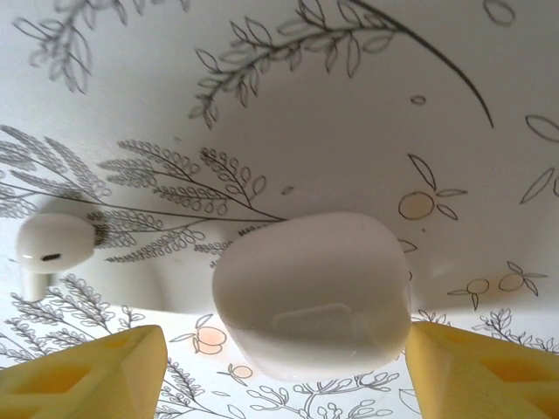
Does the white charging case measure less than 2 centimetres from side to side? Reply YES or NO.
=> NO
Calculate the distance from the white earbud at (55, 240) to the white charging case at (314, 292). In cm, please. Answer in a sentence.
=> The distance is about 6.1 centimetres.
